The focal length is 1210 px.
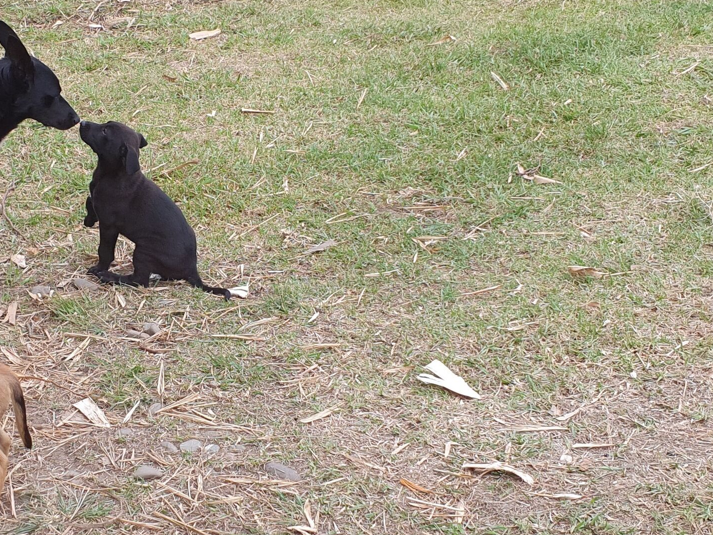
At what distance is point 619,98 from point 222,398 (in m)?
3.15

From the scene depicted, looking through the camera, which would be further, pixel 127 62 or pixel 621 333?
pixel 127 62

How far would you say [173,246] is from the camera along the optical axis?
4.25m

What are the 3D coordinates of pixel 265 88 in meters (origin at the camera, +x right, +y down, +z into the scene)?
(-0.48, -0.94, 6.35)

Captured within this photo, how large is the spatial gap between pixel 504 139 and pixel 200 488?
287 centimetres

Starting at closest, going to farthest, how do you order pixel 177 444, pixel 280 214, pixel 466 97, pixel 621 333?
1. pixel 177 444
2. pixel 621 333
3. pixel 280 214
4. pixel 466 97

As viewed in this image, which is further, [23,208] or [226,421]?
[23,208]

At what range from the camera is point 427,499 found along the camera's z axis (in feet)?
10.8

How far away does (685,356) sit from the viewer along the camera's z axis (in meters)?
4.02

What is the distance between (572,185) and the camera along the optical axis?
5.21 m

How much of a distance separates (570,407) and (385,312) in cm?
77

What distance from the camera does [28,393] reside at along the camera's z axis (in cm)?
365

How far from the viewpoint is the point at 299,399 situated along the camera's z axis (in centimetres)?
372

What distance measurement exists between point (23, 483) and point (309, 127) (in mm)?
2985

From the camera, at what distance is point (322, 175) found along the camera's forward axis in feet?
17.5

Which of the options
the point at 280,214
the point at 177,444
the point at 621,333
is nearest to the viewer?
the point at 177,444

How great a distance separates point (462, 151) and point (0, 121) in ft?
7.00

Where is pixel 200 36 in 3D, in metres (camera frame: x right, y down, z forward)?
(-0.92, -1.37, 7.13)

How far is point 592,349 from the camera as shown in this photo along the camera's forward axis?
13.3 feet

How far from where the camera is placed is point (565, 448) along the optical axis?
355 cm

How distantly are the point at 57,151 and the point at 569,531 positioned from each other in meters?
3.30

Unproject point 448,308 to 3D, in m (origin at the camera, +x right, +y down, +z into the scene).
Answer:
(0.31, 0.14, 4.26)

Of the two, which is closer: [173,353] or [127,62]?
[173,353]
